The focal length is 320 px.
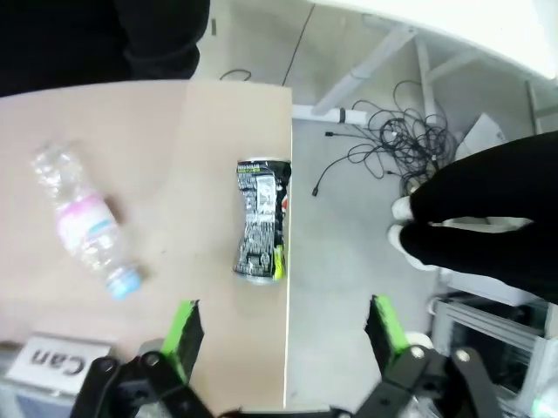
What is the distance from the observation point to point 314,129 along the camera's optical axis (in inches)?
48.92

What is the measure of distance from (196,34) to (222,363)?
0.38m

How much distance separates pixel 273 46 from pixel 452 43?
102.5cm

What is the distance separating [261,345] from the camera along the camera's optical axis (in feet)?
1.06

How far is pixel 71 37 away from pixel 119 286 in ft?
0.94

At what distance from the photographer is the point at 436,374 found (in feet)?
0.27

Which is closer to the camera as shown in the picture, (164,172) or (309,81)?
(164,172)

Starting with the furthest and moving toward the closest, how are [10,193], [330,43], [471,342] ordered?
[330,43] > [471,342] > [10,193]

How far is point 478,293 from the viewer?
112.1 centimetres

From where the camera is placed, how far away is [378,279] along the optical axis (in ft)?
4.19

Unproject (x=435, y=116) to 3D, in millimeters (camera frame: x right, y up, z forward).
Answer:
(752, 476, 1332)

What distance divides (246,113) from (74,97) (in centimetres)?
20.2

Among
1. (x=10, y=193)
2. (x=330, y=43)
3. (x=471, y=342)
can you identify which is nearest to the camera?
(x=10, y=193)

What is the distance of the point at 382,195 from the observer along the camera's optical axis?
4.225 ft

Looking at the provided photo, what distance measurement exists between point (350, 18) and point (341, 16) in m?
0.04

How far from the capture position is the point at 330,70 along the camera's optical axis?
4.068ft

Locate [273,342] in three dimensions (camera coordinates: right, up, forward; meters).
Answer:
(-0.006, -0.140, 0.326)

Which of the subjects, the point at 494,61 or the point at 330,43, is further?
the point at 494,61

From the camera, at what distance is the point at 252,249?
274mm

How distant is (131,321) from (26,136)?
0.819ft

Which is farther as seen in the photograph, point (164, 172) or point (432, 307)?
point (432, 307)

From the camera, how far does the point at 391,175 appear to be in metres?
1.30

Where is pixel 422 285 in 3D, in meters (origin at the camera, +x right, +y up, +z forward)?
(0.658, -0.321, 1.317)
